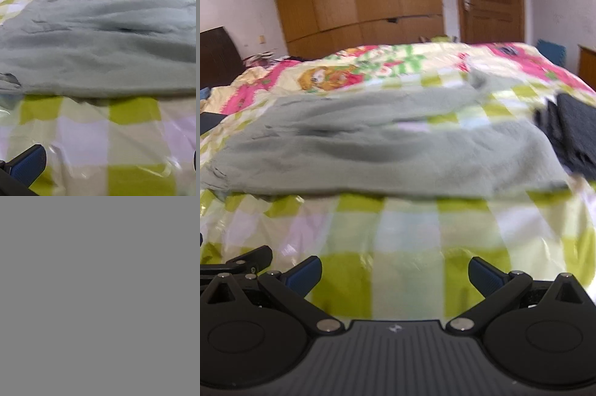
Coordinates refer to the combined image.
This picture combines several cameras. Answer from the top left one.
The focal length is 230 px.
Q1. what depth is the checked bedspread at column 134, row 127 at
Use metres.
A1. 0.224 meters

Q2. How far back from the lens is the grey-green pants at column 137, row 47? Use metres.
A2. 0.322 meters

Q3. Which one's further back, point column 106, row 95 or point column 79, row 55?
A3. point column 79, row 55

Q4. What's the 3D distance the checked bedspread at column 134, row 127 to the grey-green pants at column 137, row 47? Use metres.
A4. 0.142 meters

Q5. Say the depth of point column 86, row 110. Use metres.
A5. 0.251 meters

